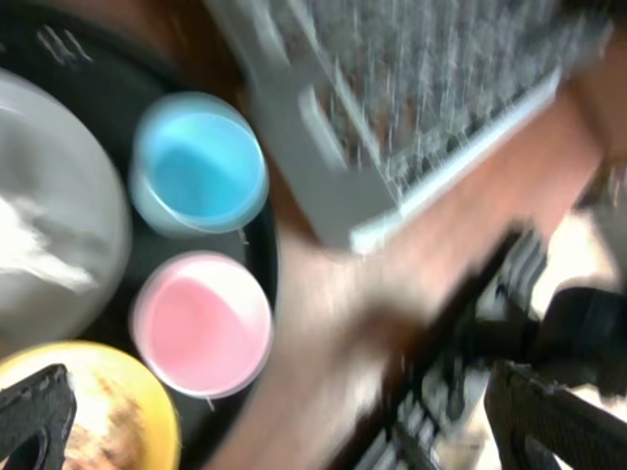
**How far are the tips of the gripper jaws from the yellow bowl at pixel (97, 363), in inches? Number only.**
8.0

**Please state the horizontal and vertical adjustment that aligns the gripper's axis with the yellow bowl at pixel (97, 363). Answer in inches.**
left: 4.5, down: 4.4

